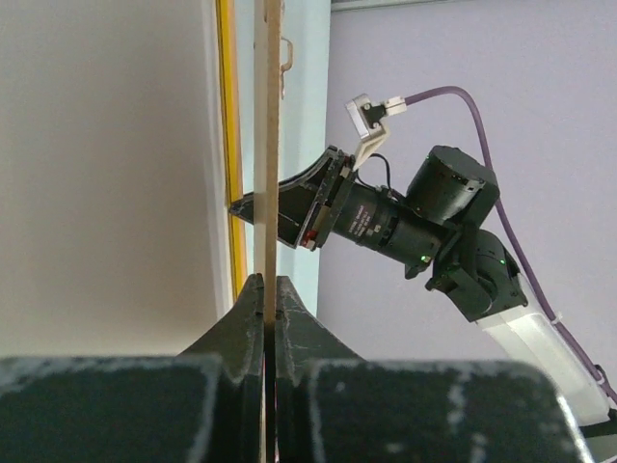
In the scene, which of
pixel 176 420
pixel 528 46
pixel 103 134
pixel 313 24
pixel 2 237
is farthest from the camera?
pixel 528 46

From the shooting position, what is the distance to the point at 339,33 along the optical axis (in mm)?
881

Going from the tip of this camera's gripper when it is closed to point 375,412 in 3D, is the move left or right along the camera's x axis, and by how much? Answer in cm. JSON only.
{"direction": "right", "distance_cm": 1.8}

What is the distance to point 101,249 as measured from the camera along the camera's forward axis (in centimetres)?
26.6

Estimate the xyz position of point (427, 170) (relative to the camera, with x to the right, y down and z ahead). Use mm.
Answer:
(106, -55, 384)

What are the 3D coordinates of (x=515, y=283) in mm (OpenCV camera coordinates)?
(201, 51, 421)

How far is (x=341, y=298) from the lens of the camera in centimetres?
96.0

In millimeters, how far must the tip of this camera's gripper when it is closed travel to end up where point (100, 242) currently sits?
171

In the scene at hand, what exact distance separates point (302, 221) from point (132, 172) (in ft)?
0.552

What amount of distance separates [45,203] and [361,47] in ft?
2.592

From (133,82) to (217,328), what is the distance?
25.2cm

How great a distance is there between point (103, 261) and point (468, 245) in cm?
31.3

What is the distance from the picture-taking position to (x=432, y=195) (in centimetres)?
38.3

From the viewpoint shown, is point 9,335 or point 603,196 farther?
point 603,196

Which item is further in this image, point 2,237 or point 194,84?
point 194,84

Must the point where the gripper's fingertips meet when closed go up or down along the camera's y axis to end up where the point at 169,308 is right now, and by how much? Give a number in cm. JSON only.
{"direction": "down", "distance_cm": 4.6}

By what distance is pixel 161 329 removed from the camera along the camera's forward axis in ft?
1.111

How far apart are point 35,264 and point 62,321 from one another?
42mm

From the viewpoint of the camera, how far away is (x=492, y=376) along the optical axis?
1.34 inches

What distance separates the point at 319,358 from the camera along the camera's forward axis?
0.078m

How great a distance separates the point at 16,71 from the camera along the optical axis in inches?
7.85

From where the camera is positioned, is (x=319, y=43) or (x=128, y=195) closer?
(x=128, y=195)

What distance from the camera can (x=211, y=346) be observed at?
0.269ft

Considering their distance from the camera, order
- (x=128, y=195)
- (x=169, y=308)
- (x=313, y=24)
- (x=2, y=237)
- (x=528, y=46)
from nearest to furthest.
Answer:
(x=2, y=237) < (x=128, y=195) < (x=169, y=308) < (x=313, y=24) < (x=528, y=46)

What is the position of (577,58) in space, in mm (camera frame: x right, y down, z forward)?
(483, -312, 780)

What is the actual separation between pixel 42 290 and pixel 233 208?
219 mm

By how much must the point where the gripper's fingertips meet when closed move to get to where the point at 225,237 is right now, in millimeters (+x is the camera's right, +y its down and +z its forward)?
(-77, -12, 292)
